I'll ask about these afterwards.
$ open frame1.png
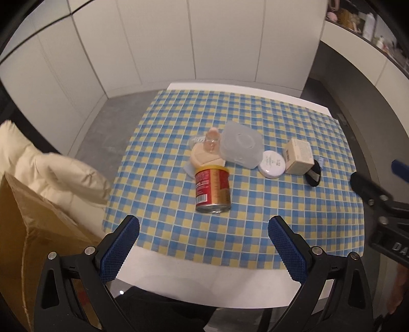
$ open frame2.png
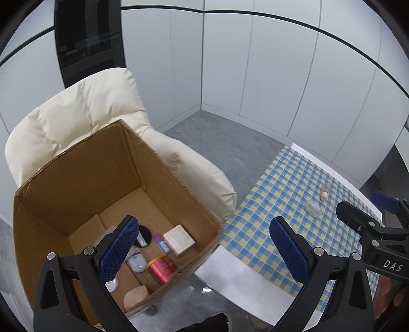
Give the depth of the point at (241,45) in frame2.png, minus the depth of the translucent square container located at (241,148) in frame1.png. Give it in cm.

60.5

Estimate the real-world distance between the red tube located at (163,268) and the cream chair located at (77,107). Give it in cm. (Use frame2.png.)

48.7

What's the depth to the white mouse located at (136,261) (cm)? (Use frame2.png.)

27.4

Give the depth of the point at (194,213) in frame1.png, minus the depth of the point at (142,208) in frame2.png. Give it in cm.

-11.7

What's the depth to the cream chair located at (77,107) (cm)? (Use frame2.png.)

32.3

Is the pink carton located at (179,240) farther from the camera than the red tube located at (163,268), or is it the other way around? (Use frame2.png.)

pink carton

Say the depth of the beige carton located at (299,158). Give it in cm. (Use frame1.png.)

23.9

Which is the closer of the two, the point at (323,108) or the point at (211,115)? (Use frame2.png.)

point at (323,108)

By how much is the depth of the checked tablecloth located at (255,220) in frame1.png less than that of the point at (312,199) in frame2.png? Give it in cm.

10.4

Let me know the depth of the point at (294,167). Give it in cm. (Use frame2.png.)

43.7

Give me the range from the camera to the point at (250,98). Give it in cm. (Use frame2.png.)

116.1

